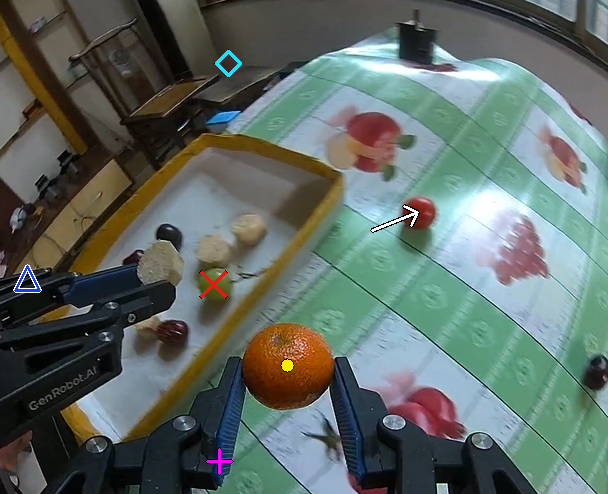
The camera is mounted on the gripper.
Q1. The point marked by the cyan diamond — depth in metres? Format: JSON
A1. {"estimate_m": 1.623}

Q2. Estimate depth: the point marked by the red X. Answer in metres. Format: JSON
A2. {"estimate_m": 0.221}

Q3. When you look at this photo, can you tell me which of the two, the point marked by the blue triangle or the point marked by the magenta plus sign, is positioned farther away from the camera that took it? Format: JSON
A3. {"estimate": "point marked by the blue triangle"}

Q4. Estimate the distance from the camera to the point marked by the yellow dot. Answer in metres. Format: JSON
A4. {"estimate_m": 0.100}

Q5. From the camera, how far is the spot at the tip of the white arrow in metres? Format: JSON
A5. {"estimate_m": 0.237}

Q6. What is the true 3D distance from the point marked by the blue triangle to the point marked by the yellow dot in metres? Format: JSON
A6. {"estimate_m": 0.165}

